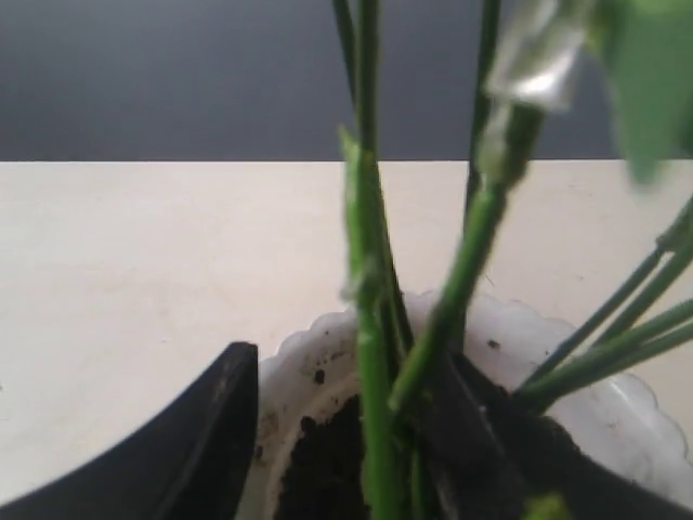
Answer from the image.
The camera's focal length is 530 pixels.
> From the fingertips, how would one move along the gripper's axes to arrive at the dark soil at <325, 465>? Answer in a sentence.
The move that takes the tool tip to the dark soil at <325, 465>, in its own frame, is 0.5 cm left, 5.9 cm down and 3.7 cm forward.
> Distance from the end of the fingers to the pot at <304, 368>, please. Answer in a sentence.
The Euclidean distance from the gripper fingertips to the pot at <304, 368> is 6.7 cm.
